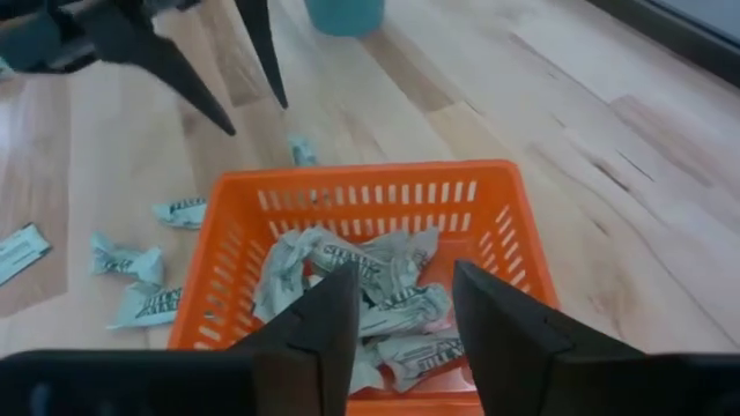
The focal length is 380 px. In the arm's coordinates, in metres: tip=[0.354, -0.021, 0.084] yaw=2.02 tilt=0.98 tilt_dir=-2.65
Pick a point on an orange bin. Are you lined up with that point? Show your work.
Orange bin: pixel (460, 197)
Going straight down, the gripper lands at: (403, 352)
Gap right in the image ≈ 0.034 m
Gap up in the image ≈ 0.076 m
Image right, in the arm's axes = (cos(yaw), sin(yaw)) = (cos(2.02), sin(2.02)) = (-0.434, 0.901)
Image up, in the arm's axes = (-sin(yaw), cos(yaw)) = (-0.901, -0.434)
Move = gap right × image right + gap up × image up = 0.034 × (-0.434, 0.901) + 0.076 × (-0.901, -0.434) = (-0.083, -0.002) m
Goal = tip + move = (0.354, -0.021) + (-0.083, -0.002) = (0.271, -0.023) m
Distance to move = √((-0.083)² + (-0.002)²) = 0.083 m
Lined up (within 0.02 m)? 0.083 ≥ 0.02, so no
